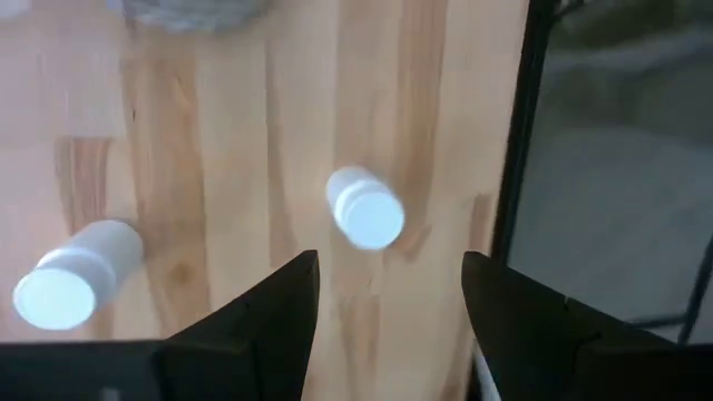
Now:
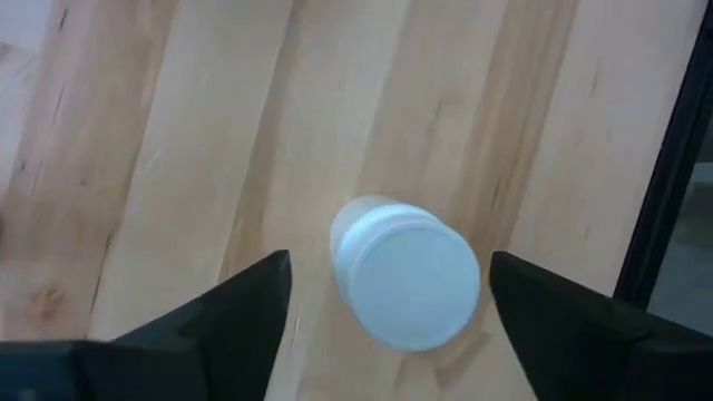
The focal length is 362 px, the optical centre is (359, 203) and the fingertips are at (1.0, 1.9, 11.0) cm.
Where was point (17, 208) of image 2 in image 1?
[147, 227]
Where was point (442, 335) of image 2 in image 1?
[387, 239]
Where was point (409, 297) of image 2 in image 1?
[369, 227]
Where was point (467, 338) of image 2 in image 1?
[415, 233]
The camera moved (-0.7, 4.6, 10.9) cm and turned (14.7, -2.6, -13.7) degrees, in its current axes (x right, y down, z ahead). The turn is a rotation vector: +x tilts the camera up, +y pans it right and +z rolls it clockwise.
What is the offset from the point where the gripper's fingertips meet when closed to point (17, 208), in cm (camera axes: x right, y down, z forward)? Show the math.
Match in image 1: (147, 227)
Lens distortion: small
Corrected for the turn = (147, 227) rotated by (-14.7, 2.6, 13.7) degrees = (151, 270)
Disparity in x = 151 - 17 = 134 px
Pixels from centre = 151 - 359 = -208 px
Depth = (focal length * move right - pixels from centre * move ahead) / disparity = (362 * (-0.7) - (-208) * 10.9) / 134 = (-253.4 - (-2267.2)) / 134 = 2013.8 / 134 = 15.0 cm
Right of the camera ≈ -14.4 cm
Down from the camera ≈ 0.2 cm
Offset = (right, down, depth) - fingertips = (-14.4, 0.2, 15.0) - (1.0, 1.9, 11.0) = (-15.4, -1.7, 4.0) cm
Would closing now pinch that exact spot? no
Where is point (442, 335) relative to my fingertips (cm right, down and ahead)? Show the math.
Match in image 1: (387, 239)
Lens distortion: small
Corrected for the turn = (387, 239) rotated by (-14.7, 2.6, 13.7) degrees = (384, 345)
Disparity in x = 384 - 442 = -58 px
Pixels from centre = 384 - 359 = 25 px
Depth = (focal length * move right - pixels from centre * move ahead) / disparity = (362 * (-0.7) - 25 * 10.9) / (-58) = (-253.4 - 272.5) / (-58) = -525.9 / (-58) = 9.1 cm
Right of the camera = (x - centre x) * depth / focal length = (442 - 359) * 9.1 / 362 = 2.1 cm
Down from the camera = (y - centre y) * depth / focal length = (335 - 203) * 9.1 / 362 = 3.3 cm
Offset = (right, down, depth) - fingertips = (2.1, 3.3, 9.1) - (1.0, 1.9, 11.0) = (1.1, 1.4, -1.9) cm
Would closing now pinch that exact spot? yes
